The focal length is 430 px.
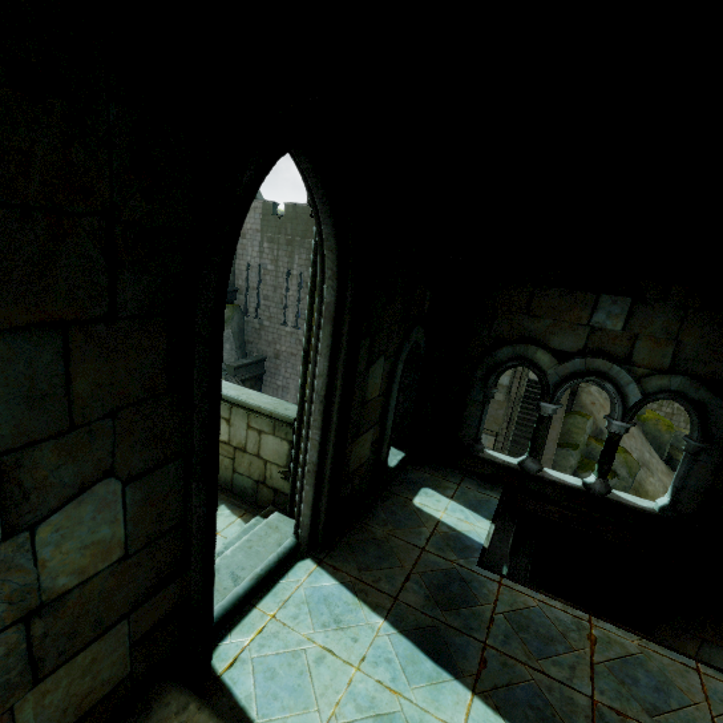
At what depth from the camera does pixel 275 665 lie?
141 inches

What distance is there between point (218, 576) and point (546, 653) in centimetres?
336

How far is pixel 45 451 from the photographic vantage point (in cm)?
181

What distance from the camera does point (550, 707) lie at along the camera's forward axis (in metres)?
3.64

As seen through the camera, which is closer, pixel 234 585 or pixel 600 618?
pixel 234 585

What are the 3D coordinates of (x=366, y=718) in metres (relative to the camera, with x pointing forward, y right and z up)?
(3.30, 0.03, -2.84)

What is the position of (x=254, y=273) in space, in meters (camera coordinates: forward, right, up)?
(27.64, -7.04, 5.76)

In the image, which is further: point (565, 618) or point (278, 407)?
point (278, 407)

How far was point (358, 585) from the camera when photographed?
4.60 m

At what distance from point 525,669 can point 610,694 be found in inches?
28.7

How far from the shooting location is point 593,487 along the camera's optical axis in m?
6.61

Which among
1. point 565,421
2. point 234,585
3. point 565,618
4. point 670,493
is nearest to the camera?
point 234,585

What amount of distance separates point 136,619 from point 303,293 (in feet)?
80.5

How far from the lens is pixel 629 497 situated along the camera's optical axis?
6647mm

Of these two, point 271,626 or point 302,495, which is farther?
point 302,495

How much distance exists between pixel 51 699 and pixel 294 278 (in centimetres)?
2538

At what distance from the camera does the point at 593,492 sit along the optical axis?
661 centimetres

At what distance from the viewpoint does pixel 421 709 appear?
11.3ft

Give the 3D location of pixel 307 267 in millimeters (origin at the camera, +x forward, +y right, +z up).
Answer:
(25835, -3322, 5661)

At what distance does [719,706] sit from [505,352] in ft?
14.7

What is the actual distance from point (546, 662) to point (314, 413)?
3.27 m

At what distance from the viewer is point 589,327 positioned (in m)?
6.30

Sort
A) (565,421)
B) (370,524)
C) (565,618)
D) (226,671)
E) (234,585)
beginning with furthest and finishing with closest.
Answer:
(565,421)
(370,524)
(565,618)
(234,585)
(226,671)
